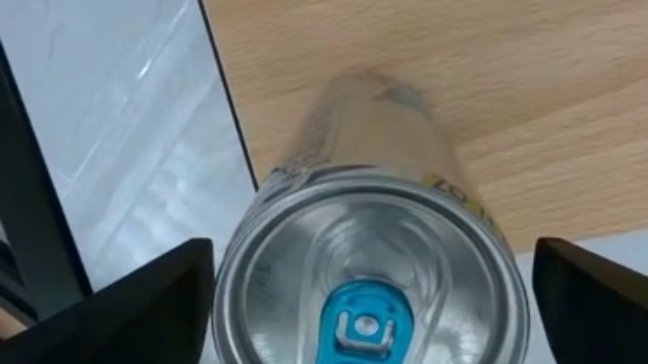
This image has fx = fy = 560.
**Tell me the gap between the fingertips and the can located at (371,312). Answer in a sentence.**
The Euclidean distance from the gripper fingertips to the can located at (371,312) is 1.2 cm.

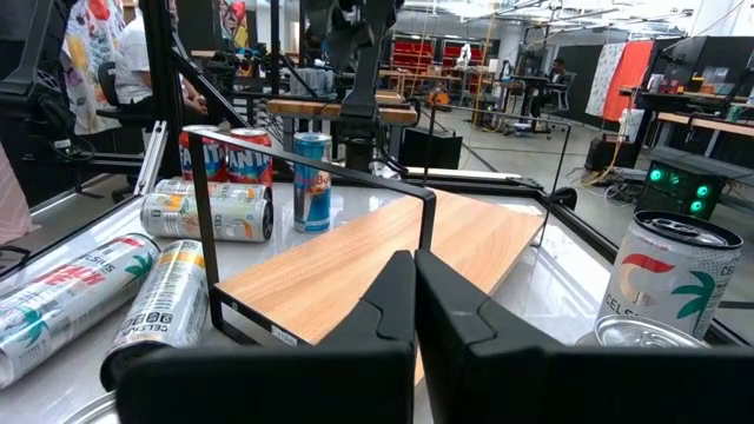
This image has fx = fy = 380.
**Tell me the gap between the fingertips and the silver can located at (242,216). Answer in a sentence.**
The Euclidean distance from the gripper fingertips to the silver can located at (242,216) is 41.6 cm.

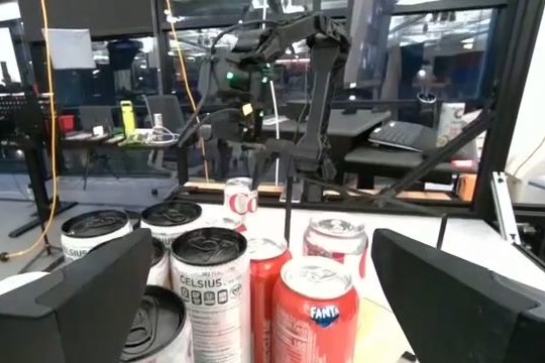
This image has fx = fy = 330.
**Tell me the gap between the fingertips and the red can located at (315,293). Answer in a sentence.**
The Euclidean distance from the gripper fingertips to the red can located at (315,293) is 14.4 cm.

